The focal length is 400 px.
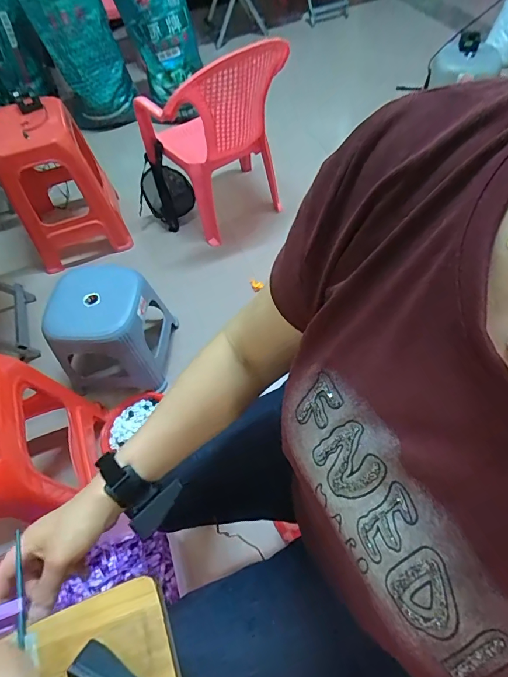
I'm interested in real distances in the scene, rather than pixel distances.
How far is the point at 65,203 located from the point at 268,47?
1.25 meters

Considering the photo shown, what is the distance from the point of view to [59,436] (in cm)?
123.1

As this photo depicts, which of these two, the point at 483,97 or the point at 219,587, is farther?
the point at 219,587

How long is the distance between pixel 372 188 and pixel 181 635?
517 millimetres

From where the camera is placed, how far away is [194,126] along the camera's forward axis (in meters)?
1.51

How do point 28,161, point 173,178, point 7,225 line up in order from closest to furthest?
1. point 28,161
2. point 173,178
3. point 7,225

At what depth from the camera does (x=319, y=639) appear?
424 mm

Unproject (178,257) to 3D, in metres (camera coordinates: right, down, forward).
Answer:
(-0.285, -0.309, 1.509)

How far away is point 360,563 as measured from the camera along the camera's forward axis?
25.8 cm

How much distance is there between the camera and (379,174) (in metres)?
0.23

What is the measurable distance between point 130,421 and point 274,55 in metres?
1.13

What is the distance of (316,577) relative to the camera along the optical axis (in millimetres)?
477

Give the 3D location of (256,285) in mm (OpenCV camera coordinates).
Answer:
(7, -192, 1447)

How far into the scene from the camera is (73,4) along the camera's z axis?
5.347 feet

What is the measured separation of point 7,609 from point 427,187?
457mm

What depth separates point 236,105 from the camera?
46.11 inches

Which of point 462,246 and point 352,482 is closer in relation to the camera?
point 462,246

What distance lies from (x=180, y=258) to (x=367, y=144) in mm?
1326

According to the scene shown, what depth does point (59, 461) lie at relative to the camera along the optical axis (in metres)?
1.21

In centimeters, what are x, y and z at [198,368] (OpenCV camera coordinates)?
(-6.1, 3.3, 43.6)

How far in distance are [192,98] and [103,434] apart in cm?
98.4

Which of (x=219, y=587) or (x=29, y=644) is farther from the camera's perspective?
(x=219, y=587)

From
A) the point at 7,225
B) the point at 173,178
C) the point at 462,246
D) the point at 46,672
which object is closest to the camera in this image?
the point at 462,246
